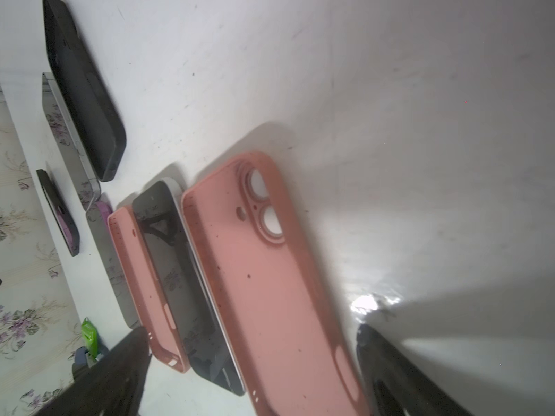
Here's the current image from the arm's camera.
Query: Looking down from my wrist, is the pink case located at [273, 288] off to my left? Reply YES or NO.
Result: NO
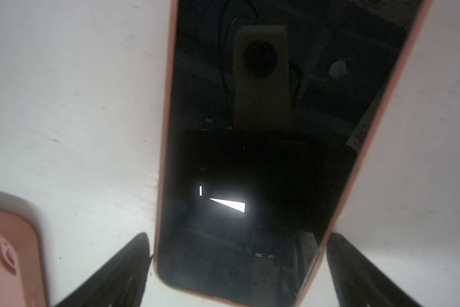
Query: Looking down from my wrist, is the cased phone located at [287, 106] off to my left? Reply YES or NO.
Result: NO
